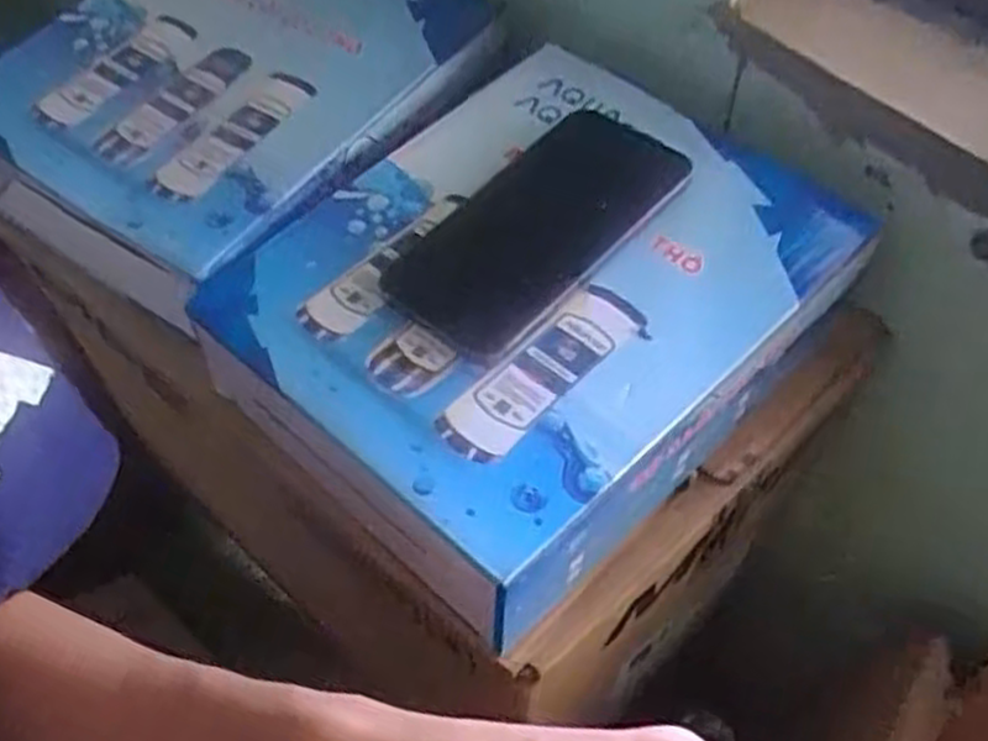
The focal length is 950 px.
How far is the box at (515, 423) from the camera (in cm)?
49.0
